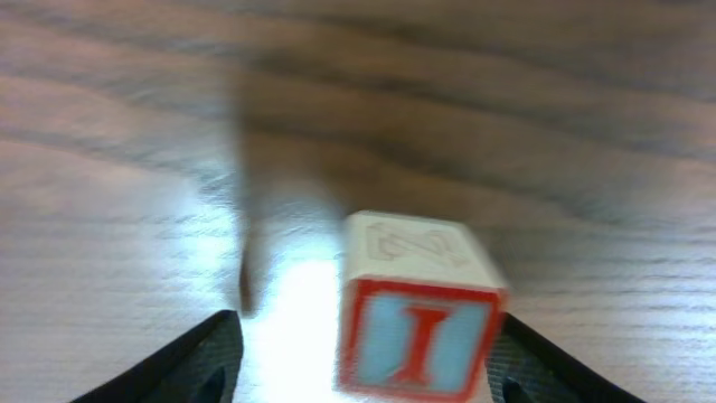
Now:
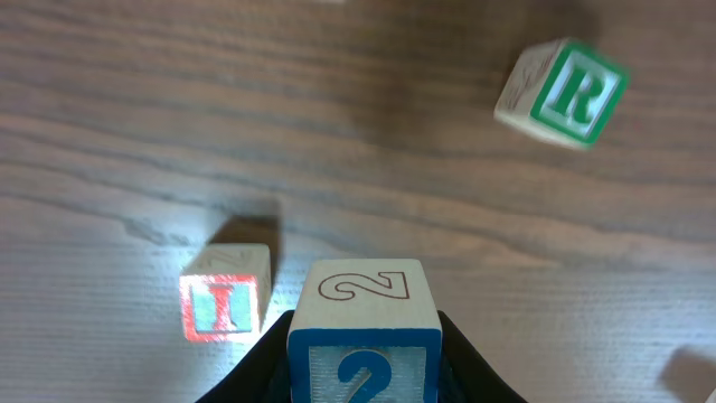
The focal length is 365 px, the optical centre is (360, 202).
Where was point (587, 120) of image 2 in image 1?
out of view
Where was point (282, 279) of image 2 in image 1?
hidden
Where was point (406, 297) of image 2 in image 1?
moved
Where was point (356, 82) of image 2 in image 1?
out of view
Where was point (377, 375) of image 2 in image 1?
moved
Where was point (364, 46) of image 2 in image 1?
out of view
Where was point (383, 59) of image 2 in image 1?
out of view
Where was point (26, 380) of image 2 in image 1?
out of view
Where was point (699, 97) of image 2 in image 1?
out of view
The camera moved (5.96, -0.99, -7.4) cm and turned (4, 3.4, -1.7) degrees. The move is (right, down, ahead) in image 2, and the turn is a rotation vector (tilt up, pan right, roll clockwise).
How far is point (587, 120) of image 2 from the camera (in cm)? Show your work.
Match in image 1: out of view, so can't triangulate
Estimated depth ≈ 13.5 cm
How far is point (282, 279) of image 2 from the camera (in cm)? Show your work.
Match in image 1: hidden, so can't triangulate
Estimated depth ≈ 17.5 cm
